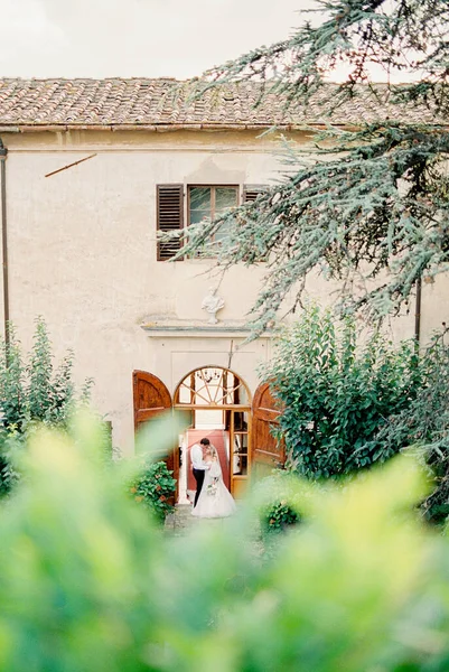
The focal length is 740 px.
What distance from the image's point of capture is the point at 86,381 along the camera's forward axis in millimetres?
9094

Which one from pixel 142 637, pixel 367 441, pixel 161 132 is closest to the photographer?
pixel 142 637

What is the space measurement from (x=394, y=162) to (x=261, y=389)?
581 cm

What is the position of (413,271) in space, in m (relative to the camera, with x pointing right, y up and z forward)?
(1.50, 0.51, 5.86)

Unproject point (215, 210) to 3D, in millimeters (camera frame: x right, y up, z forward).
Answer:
(-143, 2017, 11805)

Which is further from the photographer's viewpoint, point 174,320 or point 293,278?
point 174,320

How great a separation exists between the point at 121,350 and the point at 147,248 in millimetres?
1708

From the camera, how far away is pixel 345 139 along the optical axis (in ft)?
22.2

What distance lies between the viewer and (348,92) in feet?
24.4

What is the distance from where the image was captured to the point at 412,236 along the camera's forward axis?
5836 millimetres

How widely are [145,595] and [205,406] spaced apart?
36.7 feet

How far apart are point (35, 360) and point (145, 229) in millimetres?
3668

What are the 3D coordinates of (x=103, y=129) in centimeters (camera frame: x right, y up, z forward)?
(-187, 320, 1141)

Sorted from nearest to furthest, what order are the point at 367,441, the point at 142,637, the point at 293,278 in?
the point at 142,637 < the point at 293,278 < the point at 367,441

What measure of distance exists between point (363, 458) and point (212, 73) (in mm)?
4220

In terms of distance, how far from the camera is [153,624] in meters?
0.94

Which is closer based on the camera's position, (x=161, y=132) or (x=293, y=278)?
(x=293, y=278)

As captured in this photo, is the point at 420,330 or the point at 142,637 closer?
the point at 142,637

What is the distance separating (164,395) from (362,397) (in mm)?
4351

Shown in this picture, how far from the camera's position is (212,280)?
468 inches

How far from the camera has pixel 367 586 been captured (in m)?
0.93

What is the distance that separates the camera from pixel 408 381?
27.8 feet

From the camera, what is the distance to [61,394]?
30.2ft
